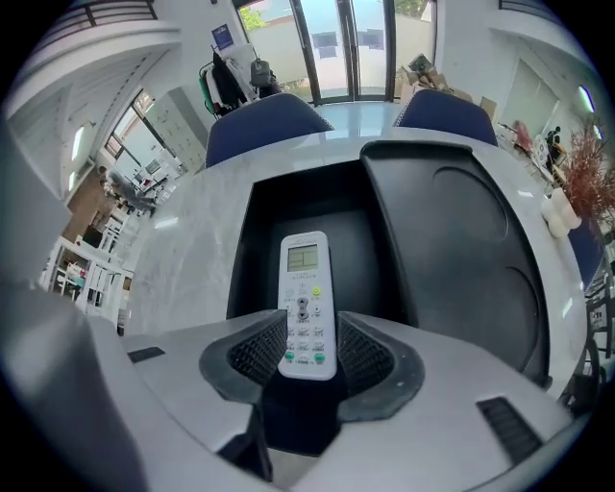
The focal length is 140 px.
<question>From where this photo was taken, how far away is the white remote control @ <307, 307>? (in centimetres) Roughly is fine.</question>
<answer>Approx. 11 centimetres</answer>
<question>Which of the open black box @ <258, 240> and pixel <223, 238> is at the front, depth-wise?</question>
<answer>The open black box @ <258, 240></answer>
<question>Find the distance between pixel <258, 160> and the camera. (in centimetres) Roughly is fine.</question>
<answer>Approx. 29 centimetres</answer>
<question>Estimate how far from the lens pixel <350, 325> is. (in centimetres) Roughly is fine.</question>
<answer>Approx. 9 centimetres</answer>
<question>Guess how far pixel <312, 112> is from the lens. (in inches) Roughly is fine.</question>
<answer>Approx. 13 inches</answer>
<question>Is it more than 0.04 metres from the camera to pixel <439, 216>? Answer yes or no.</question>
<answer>Yes</answer>
